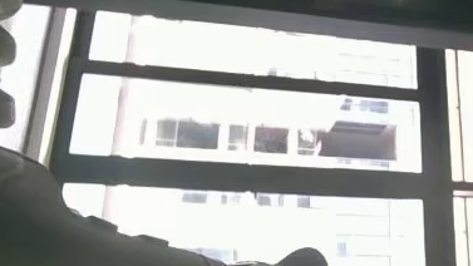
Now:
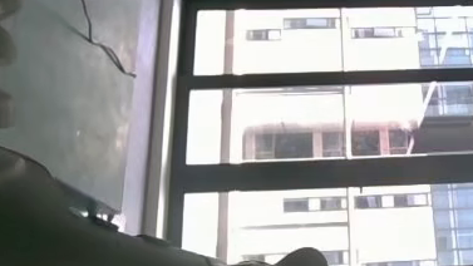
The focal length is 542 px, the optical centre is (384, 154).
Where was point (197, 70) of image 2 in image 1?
[93, 55]
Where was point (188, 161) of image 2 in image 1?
[73, 149]
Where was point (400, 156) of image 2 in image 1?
[300, 163]
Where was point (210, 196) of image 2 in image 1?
[94, 188]
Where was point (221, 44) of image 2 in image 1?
[125, 33]
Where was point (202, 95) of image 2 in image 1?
[96, 80]
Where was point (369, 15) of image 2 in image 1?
hidden
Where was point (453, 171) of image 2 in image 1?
[348, 184]
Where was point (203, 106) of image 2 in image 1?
[96, 91]
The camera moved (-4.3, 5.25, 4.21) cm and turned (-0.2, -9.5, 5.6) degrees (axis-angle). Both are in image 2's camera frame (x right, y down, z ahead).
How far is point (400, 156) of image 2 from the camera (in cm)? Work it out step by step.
In image 1: (300, 163)
Lens distortion: small
Without the rotation = (300, 163) rotated by (0.2, 9.5, -5.6) degrees = (392, 165)
Shift in y = 165 - 156 = 9 px, too small to triangulate
Depth ≈ 274.1 cm
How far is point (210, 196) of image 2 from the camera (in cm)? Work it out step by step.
In image 1: (94, 188)
Lens distortion: small
Without the rotation = (94, 188) rotated by (0.2, 9.5, -5.6) degrees = (205, 206)
Shift in y = 206 - 196 = 10 px
Pixels from centre = 206 - 154 = 52 px
Depth = (focal length * move down - pixels from centre * move ahead) / shift = (542 * 5.25 - 52 * 4.21) / 10 = (2845.5 - 218.92) / 10 = 2626.58 / 10 = 262.7 cm
